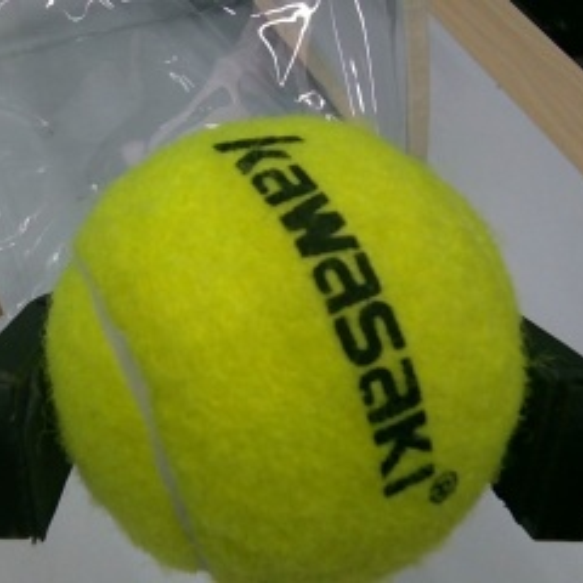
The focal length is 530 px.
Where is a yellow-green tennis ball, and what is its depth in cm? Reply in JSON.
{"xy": [287, 353], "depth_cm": 5.3}
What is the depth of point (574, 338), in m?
0.263
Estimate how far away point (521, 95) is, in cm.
36.9
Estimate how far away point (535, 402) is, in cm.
7.4
